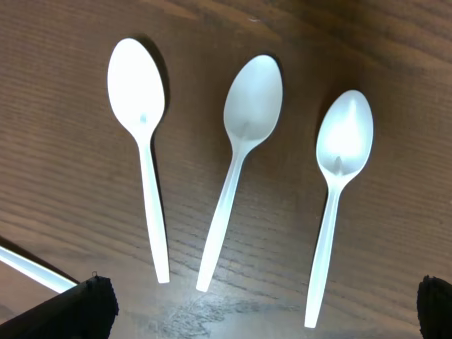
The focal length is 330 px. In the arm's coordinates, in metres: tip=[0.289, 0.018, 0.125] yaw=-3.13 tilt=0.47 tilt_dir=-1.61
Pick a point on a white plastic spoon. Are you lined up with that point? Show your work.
White plastic spoon: at (134, 80)
Going straight down, the gripper lands at: (255, 230)
Offset right in the picture ≈ -0.084 m
Offset up in the picture ≈ 0.103 m
Picture right, in the arm's axes = (cos(yaw), sin(yaw)) = (cos(-3.13), sin(-3.13)) = (-1.000, -0.012)
Picture up, in the arm's axes = (-sin(yaw), cos(yaw)) = (0.012, -1.000)
Move = offset right × picture right + offset up × picture up = -0.084 × (-1.000, -0.012) + 0.103 × (0.012, -1.000) = (0.085, -0.102) m
Target = tip + move = (0.289, 0.018) + (0.085, -0.102) = (0.374, -0.084) m
Distance to move = √(0.085² + (-0.102)²) = 0.133 m
Lined up (within 0.02 m)? 0.133 ≥ 0.02, so no
